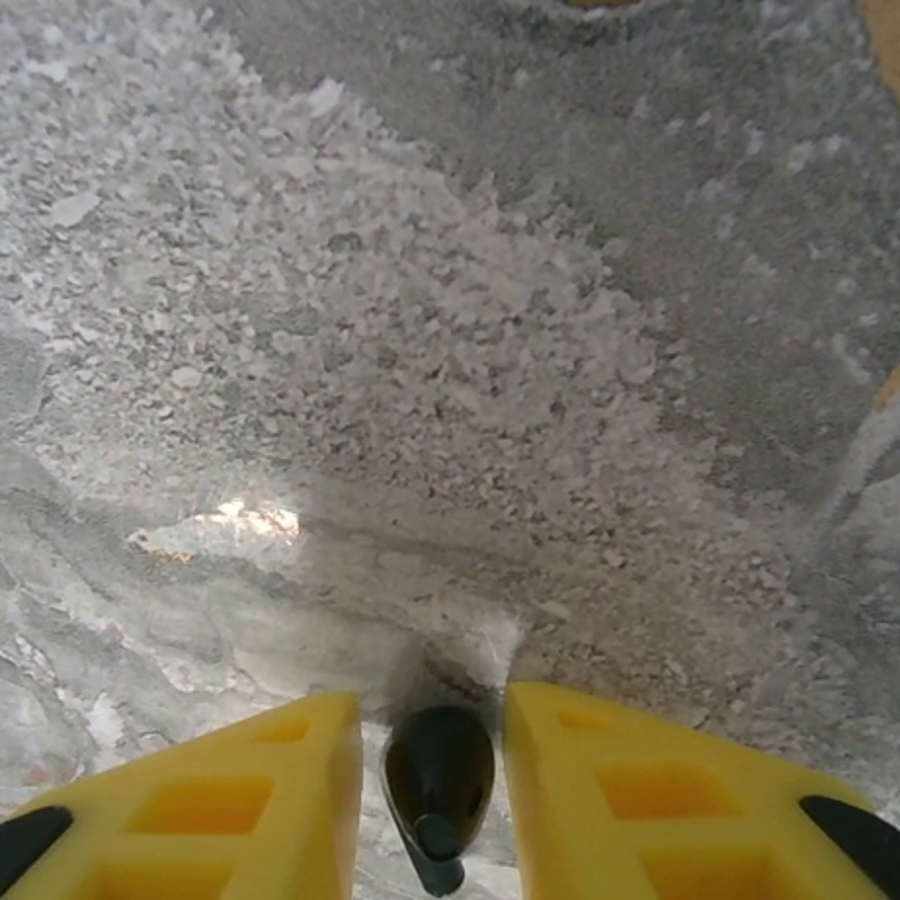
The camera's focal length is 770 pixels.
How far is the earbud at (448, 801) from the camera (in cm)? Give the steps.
Real size ~ 1.2 cm
Opposite edges: (387, 801), (489, 801)
Size in the image = 489 - 387 = 102 px
Distance from the camera = focal length * real size / size in the image = 770 * 1.2 / 102 = 9.1 cm
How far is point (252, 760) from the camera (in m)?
0.072
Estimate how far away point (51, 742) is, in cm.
11.3
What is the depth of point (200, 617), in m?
0.097
